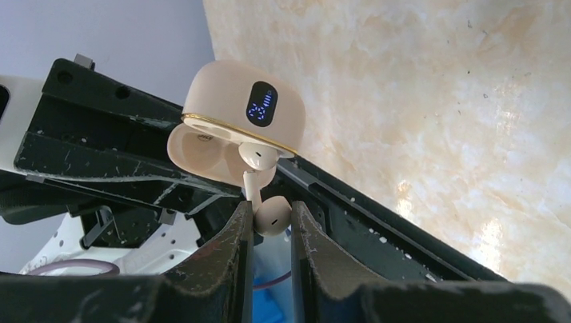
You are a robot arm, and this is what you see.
Q1. If you measured straight from point (21, 68) to point (83, 19) with a ruler, what would you get in cm? Tell me briefly.
A1. 12.9 centimetres or so.

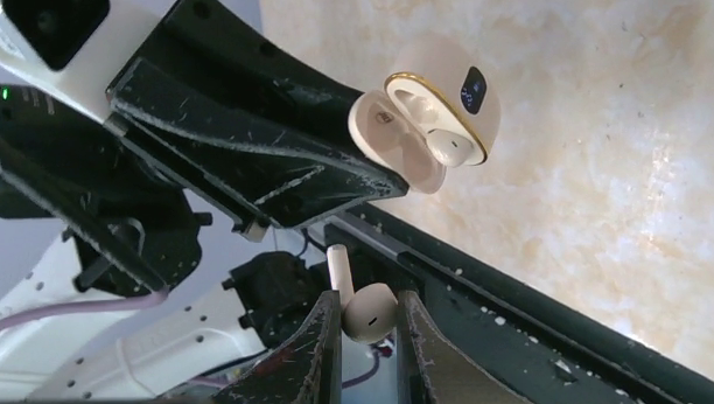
Q2. If you measured straight from point (88, 248) to point (432, 271) with a ruler, what would you get in cm? Tell me briefly.
A2. 28.4 centimetres or so.

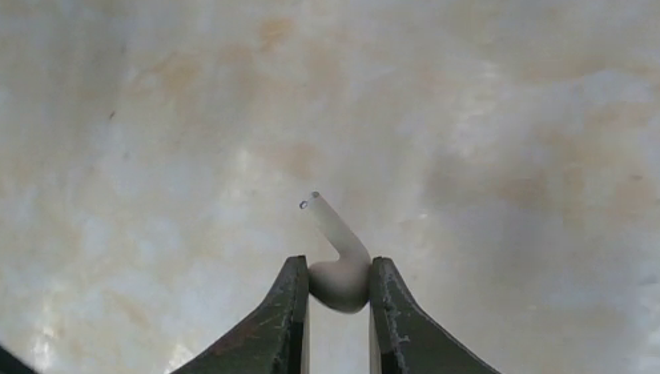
Q3. If you measured straight from point (534, 127) to point (511, 257) with a ruler, what would you get in cm? Tell me briefly.
A3. 4.5 centimetres or so.

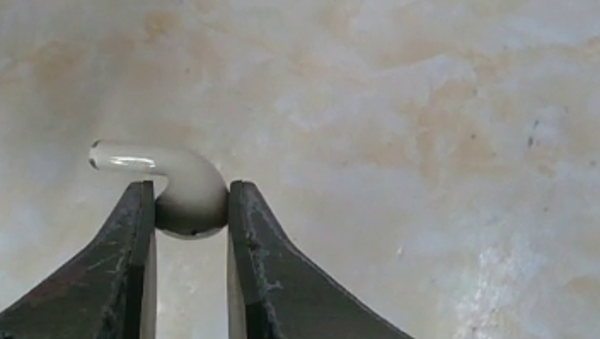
Q4. If you measured straight from point (321, 295) to point (106, 135) with a ruler, what would you get in cm? Tell me briefly.
A4. 23.1 centimetres or so.

